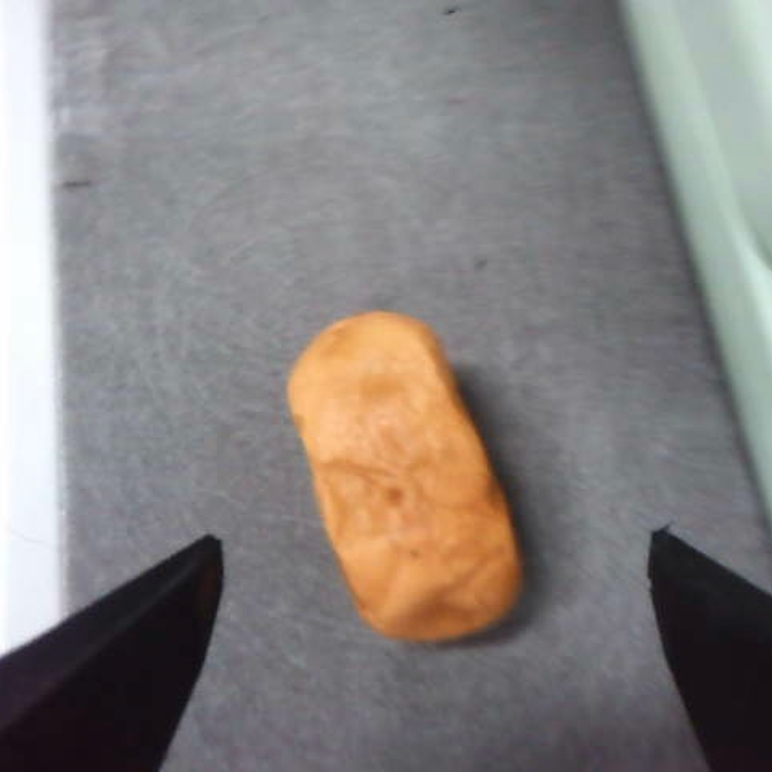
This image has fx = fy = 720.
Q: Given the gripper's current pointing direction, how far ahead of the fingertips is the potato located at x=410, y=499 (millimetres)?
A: The potato located at x=410, y=499: 58 mm.
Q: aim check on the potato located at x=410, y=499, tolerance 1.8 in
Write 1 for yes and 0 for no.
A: 1
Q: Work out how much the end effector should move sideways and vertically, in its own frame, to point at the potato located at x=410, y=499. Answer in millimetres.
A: Shift 7 mm left and 23 mm down.
